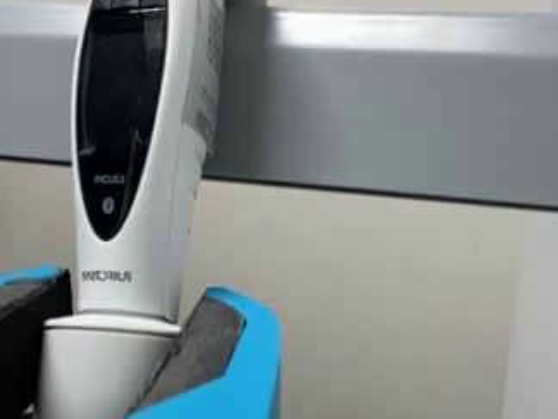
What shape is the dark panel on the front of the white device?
It is a long shape that narrows to a rounded point at the bottom, a bit like a teardrop.
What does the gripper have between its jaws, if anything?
A white electronic pipette.
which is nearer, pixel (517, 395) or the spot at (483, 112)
the spot at (483, 112)
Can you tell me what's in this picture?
A white electronic pipette with a dark front panel sits between blue and dark gray gripper jaws, with a gray metallic bar and a beige surface behind it.
